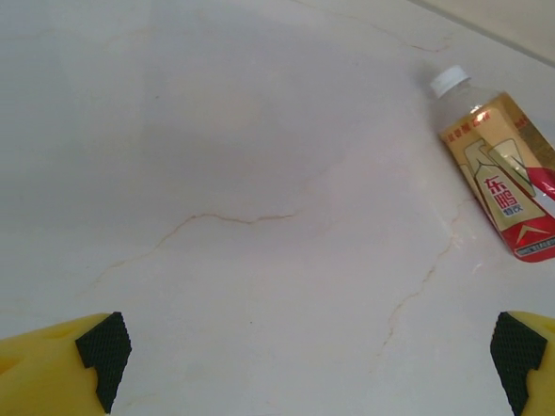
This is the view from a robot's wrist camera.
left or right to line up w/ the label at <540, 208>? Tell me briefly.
That's right.
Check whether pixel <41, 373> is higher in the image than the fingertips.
No.
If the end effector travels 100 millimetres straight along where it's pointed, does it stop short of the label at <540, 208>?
yes
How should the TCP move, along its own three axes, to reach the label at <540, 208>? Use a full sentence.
Go 188 millimetres to the right, 66 millimetres down and 191 millimetres forward.
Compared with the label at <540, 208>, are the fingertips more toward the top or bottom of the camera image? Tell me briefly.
The fingertips are nearer the bottom of the camera image than the label at <540, 208>.
